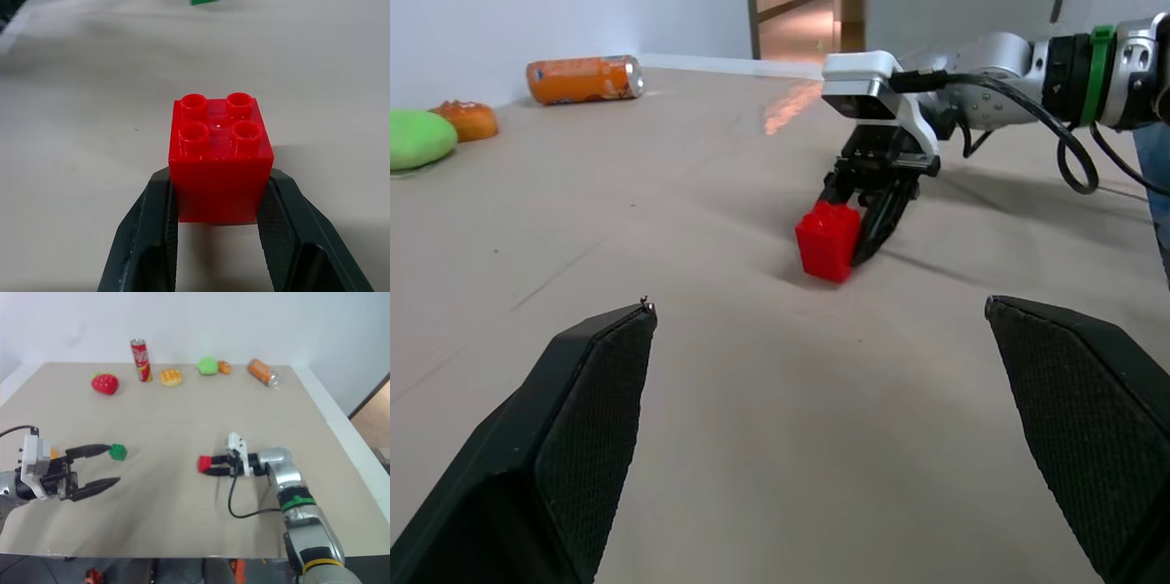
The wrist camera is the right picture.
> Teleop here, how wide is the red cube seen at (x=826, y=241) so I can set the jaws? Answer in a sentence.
My estimate is 1.5 inches.
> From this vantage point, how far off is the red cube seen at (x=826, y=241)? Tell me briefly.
Roughly 11.5 inches.
